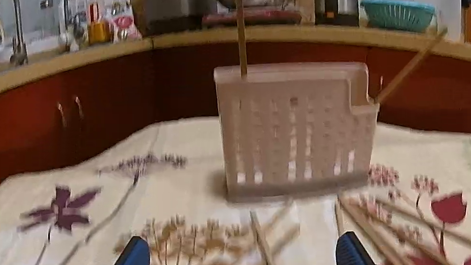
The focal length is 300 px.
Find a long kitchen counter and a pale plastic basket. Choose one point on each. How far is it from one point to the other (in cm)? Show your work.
Long kitchen counter: pixel (288, 36), depth ~ 73.1 cm
Pale plastic basket: pixel (295, 133), depth ~ 30.5 cm
Difference in the image plane ~ 31.3 cm
Depth difference = 73.1 - 30.5 = 42.6 cm
Distance = sqrt(difference in the image plane**2 + depth difference**2) = sqrt(31.3**2 + 42.6**2) = 52.9 cm
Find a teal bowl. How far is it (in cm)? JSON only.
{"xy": [398, 15], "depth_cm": 79.6}
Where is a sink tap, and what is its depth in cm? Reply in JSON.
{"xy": [20, 30], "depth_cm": 83.3}
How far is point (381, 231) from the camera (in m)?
0.279
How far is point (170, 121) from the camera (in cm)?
107.7
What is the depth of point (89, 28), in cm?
109.6
